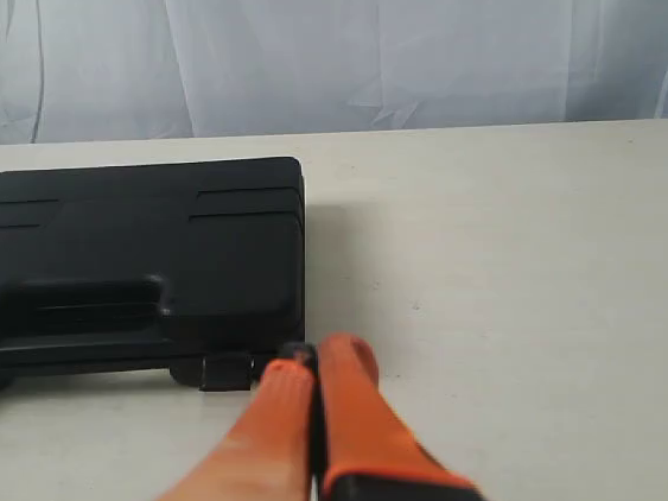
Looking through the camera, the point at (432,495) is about 2.7 inches away.
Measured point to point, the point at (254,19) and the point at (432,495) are 26.4 inches apart.
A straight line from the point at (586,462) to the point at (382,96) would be 19.3 inches long.
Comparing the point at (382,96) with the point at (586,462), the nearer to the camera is the point at (586,462).
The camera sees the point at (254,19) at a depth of 26.1 inches.
